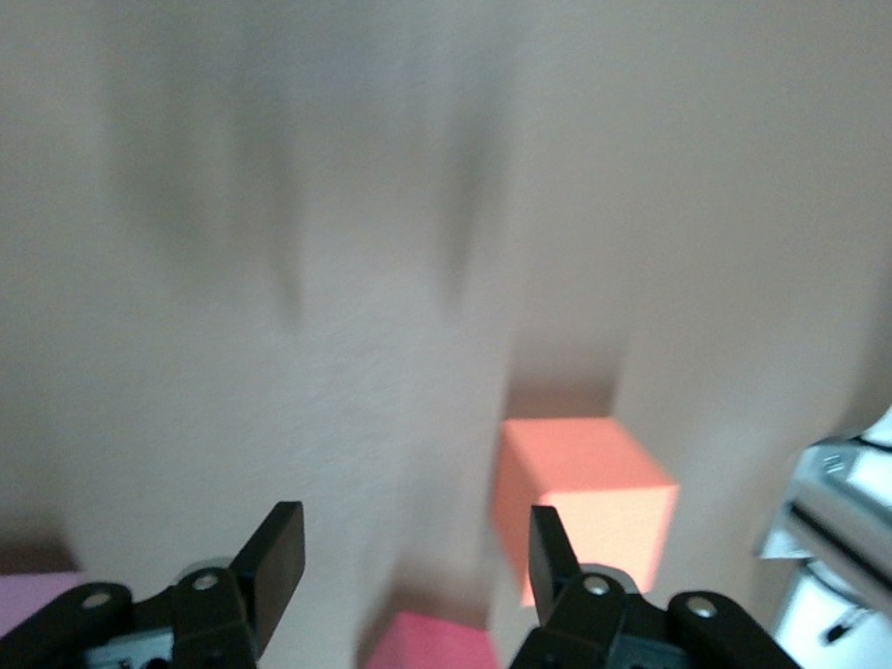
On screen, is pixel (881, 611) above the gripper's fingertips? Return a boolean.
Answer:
false
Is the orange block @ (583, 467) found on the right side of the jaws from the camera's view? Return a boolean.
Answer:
true
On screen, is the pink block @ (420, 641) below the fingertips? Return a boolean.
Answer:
true
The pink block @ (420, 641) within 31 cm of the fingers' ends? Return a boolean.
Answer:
true
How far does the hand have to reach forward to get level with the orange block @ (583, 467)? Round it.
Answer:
approximately 8 cm
